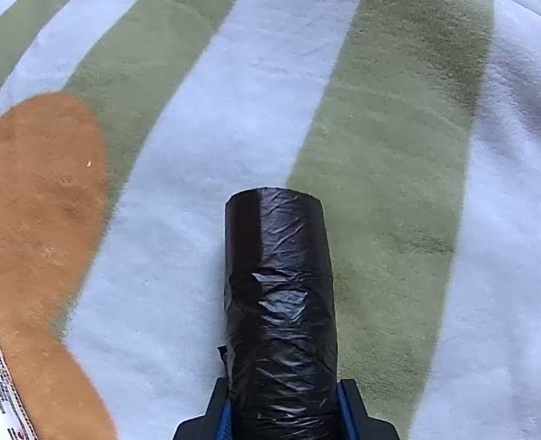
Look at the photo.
Query: how far is it the spot at pixel [234, 358] to the spot at pixel [133, 246]
Use cm.
Result: 6.7 cm
Query: the depth at the spot at pixel [234, 358] (cm)?
Result: 10.1 cm
Query: What's the z-distance of the spot at pixel [133, 246] from the camera (cm)?
Result: 14.0 cm
Query: Taking depth into account, what's the distance between the spot at pixel [315, 114] and the spot at pixel [489, 334] (cm)?
Result: 11.7 cm
Query: Looking at this photo, is the spot at pixel [315, 114] farther from the camera than the spot at pixel [75, 409]?
Result: Yep
Query: dist the spot at pixel [243, 175] to the spot at pixel [75, 409] (cm)?
Result: 11.4 cm
